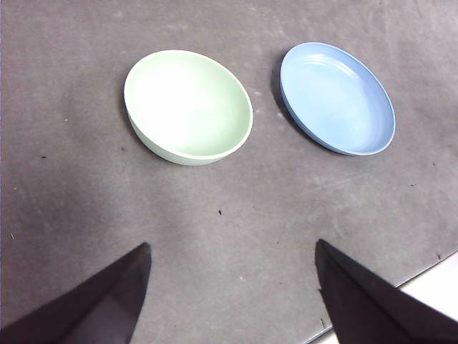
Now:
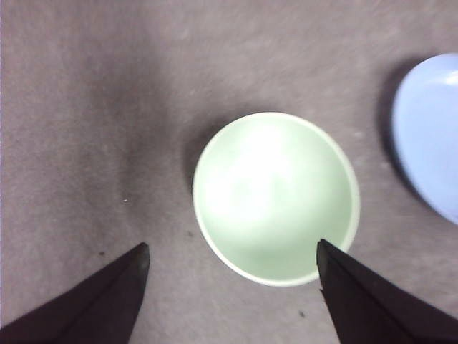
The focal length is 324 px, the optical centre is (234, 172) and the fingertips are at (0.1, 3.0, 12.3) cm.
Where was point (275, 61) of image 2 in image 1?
[191, 40]
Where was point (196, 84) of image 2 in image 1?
[127, 47]
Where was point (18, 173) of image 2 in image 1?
out of view
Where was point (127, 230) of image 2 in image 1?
[67, 142]
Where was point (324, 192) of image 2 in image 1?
[231, 116]
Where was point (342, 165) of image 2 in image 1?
[242, 92]
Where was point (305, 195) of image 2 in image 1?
[218, 122]
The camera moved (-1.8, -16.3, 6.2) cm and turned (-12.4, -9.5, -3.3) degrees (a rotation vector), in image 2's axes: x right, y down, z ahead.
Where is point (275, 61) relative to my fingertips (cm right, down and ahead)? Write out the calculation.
In image 1: (191, 40)
Lens distortion: small
Without the rotation = (191, 40) rotated by (12.4, 9.5, 3.3) degrees = (254, -51)
Parallax in y = -51 - 61 = -112 px
Pixels from centre = -51 - 172 = -223 px
Depth = (focal length * move down - pixels from centre * move ahead) / parallax = (324 * (-16.3) - (-223) * 6.2) / (-112) = (-5281.2 - (-1382.6)) / (-112) = -3898.6 / (-112) = 34.8 cm
Right of the camera = (x - centre x) * depth / focal length = (275 - 234) * 34.8 / 324 = 4.4 cm
Down from the camera = (y - centre y) * depth / focal length = (61 - 172) * 34.8 / 324 = -11.9 cm
Offset = (right, down, depth) - fingertips = (4.4, -11.9, 34.8) - (0.1, 3.0, 12.3) = (4.3, -14.9, 22.5) cm
Between the fingers? no
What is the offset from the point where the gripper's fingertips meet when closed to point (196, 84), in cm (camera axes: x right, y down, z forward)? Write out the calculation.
In image 1: (127, 47)
Lens distortion: small
Without the rotation = (127, 47) rotated by (12.4, 9.5, 3.3) degrees = (185, -40)
Parallax in y = -40 - 84 = -124 px
Pixels from centre = -40 - 172 = -212 px
Depth = (focal length * move down - pixels from centre * move ahead) / parallax = (324 * (-16.3) - (-212) * 6.2) / (-124) = (-5281.2 - (-1314.4)) / (-124) = -3966.8 / (-124) = 32.0 cm
Right of the camera = (x - centre x) * depth / focal length = (196 - 234) * 32.0 / 324 = -3.8 cm
Down from the camera = (y - centre y) * depth / focal length = (84 - 172) * 32.0 / 324 = -8.7 cm
Offset = (right, down, depth) - fingertips = (-3.8, -8.7, 32.0) - (0.1, 3.0, 12.3) = (-3.9, -11.7, 19.7) cm
Between the fingers? no
